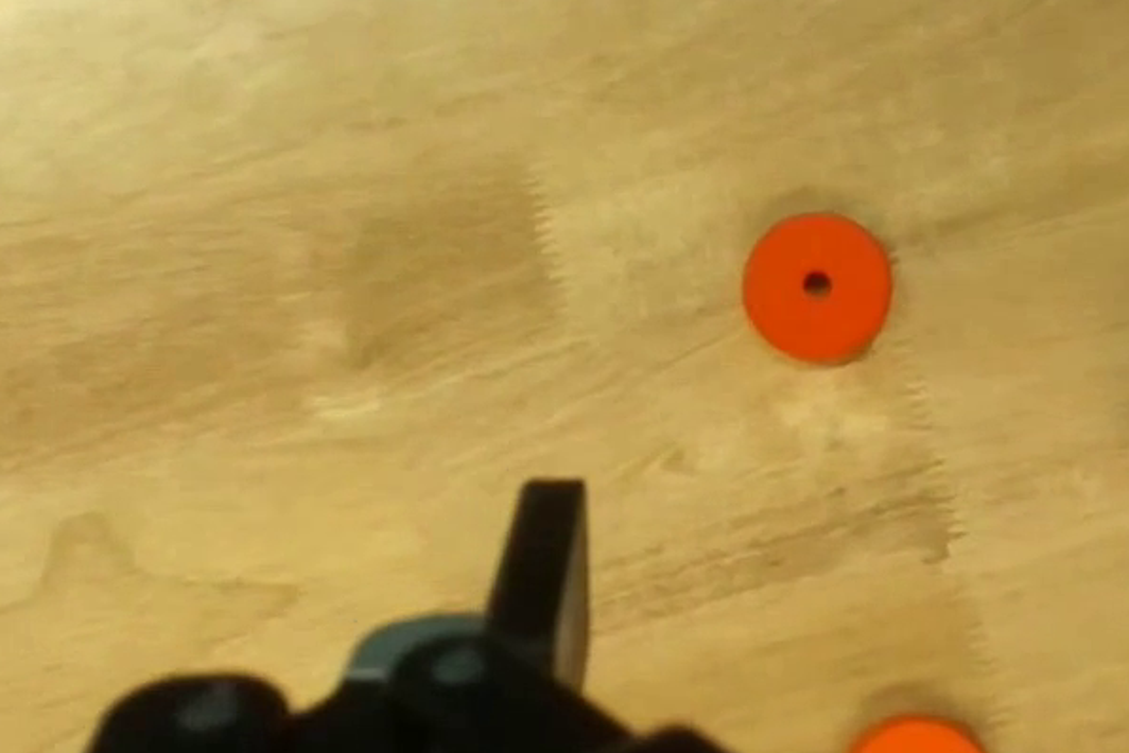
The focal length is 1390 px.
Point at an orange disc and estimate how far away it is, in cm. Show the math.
Pixel: (819, 267)
Endpoints: (817, 214), (817, 362)
Size in pixels = 362 − 214 = 148 px
True size ≈ 3.7 cm
Depth = focal length × true size ÷ size in pixels = 1390 × 3.7 ÷ 148 = 34.8 cm
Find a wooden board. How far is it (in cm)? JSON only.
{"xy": [72, 282], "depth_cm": 36.4}
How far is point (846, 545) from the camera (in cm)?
35.3
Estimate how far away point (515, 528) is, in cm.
14.0
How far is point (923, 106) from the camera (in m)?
0.358
